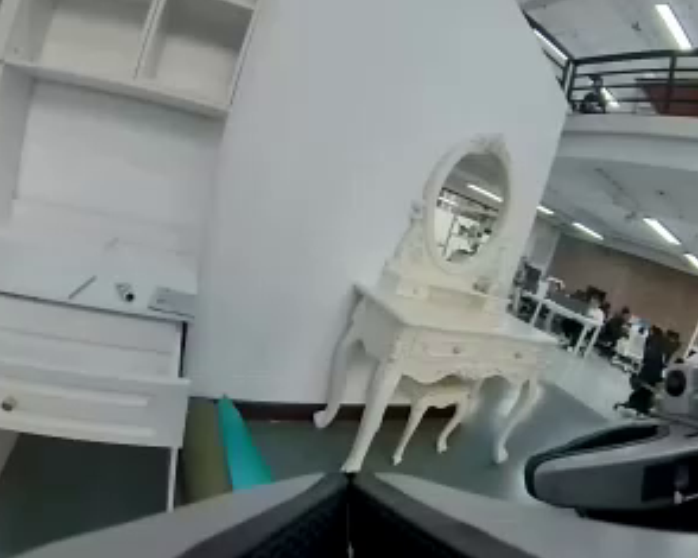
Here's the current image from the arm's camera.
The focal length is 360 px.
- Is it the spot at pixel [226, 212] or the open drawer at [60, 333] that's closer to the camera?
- the open drawer at [60, 333]
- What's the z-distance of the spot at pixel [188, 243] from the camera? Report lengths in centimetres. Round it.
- 128 cm
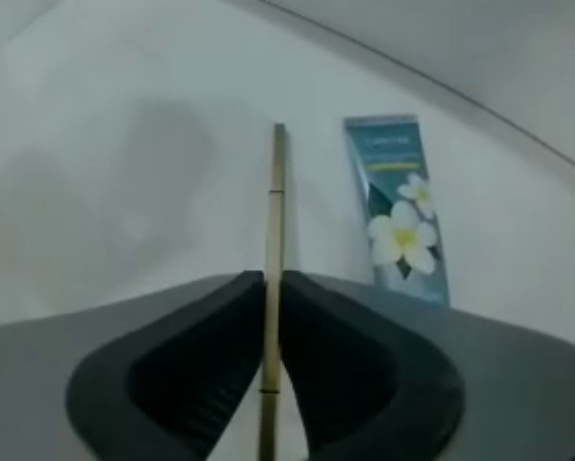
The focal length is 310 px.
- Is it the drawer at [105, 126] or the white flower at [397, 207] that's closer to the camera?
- the white flower
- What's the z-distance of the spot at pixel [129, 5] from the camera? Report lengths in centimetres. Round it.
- 20 cm
